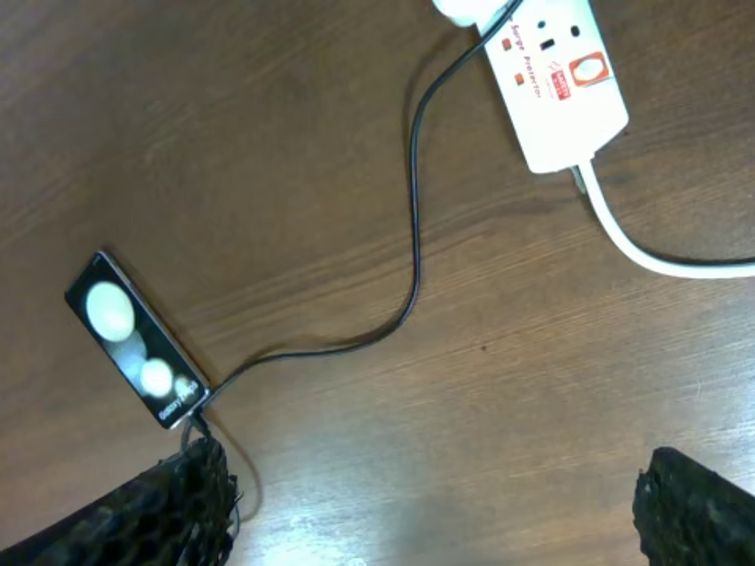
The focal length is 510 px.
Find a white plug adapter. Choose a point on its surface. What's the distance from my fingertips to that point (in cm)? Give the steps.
Where the fingertips would meet: pixel (439, 468), depth ≈ 9.5 cm
White plug adapter: pixel (548, 55), depth ≈ 30.8 cm
Forward = object depth − fingertip depth = 30.8 − 9.5 = 21.3 cm
Right of the fingertips ≈ 6.5 cm
Down from the fingertips ≈ -17.1 cm
Total distance = √(forward² + right² + down²) = √(21.3² + 6.5² + (-17.1)²) = 28.1 cm
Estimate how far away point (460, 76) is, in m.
0.350
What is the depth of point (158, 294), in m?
0.454
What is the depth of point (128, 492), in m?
0.070
